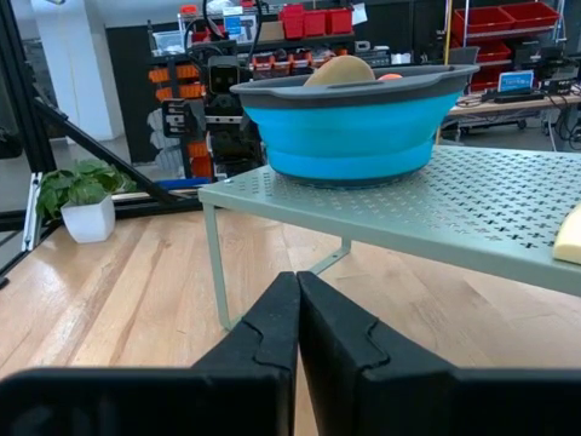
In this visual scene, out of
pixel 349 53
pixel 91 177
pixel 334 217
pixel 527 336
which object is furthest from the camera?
pixel 349 53

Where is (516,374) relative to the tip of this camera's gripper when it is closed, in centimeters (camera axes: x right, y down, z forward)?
(1.9, -0.5, -7.3)

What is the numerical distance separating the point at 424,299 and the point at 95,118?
5146mm

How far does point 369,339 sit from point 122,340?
0.383 m

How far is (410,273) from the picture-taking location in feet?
1.590

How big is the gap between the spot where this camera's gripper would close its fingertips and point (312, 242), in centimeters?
47.7

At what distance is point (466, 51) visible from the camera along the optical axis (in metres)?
3.660

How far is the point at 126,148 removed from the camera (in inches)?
186.81

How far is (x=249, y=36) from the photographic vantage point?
7.437ft

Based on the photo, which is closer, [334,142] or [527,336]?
[334,142]

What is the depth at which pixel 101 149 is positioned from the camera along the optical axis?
69.0 cm

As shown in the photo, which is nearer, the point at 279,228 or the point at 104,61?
the point at 279,228

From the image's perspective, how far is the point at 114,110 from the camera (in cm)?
466.3

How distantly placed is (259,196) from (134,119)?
461.2cm

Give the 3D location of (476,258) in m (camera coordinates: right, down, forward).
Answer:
(0.094, 0.021, 0.208)

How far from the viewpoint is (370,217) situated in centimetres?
25.6

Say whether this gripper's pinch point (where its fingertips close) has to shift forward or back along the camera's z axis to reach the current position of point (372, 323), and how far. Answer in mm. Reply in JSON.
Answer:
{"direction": "back", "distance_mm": 35}

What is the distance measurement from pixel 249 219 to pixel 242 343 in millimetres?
626

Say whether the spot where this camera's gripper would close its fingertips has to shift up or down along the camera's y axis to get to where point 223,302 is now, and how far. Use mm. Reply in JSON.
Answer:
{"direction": "down", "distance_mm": 62}

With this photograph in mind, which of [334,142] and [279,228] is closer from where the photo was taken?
[334,142]

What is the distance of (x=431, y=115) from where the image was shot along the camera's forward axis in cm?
28.4

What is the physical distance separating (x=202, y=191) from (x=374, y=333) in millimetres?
287

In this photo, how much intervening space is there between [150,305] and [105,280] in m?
0.108

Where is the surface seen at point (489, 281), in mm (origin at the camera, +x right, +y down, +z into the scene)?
(221, 71, 458)

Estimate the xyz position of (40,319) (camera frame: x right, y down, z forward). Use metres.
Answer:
(-0.292, 0.118, 0.430)

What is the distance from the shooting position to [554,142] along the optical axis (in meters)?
2.807

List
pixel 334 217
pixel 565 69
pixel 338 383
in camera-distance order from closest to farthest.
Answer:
pixel 338 383
pixel 334 217
pixel 565 69
